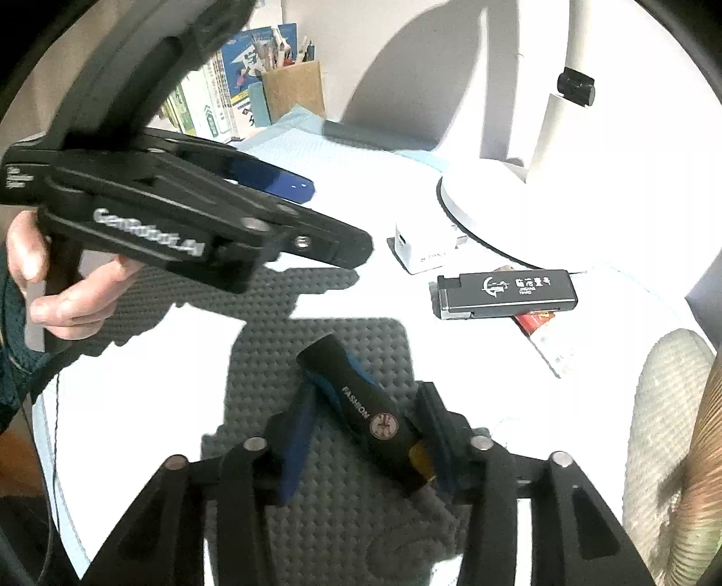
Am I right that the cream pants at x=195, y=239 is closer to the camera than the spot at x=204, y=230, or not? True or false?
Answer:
I can't spot any cream pants.
